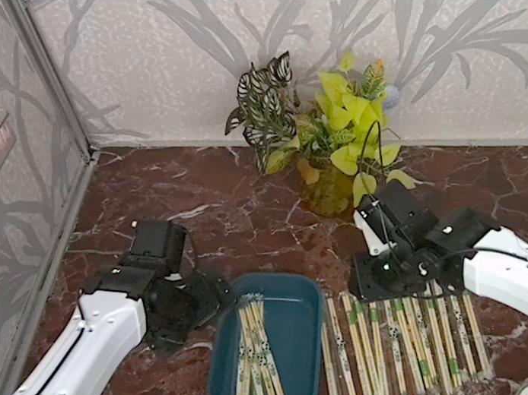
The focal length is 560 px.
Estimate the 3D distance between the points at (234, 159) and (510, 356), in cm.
67.3
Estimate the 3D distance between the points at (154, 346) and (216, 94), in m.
0.565
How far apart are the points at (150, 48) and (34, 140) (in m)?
0.285
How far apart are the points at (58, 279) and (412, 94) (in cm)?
78.1
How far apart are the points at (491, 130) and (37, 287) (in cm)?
98.9
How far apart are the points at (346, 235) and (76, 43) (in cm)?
63.3
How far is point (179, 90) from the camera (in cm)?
115.9
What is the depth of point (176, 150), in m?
1.261
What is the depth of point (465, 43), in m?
1.082
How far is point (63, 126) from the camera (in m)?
1.174
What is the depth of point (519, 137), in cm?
126.9
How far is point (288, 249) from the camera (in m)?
1.068
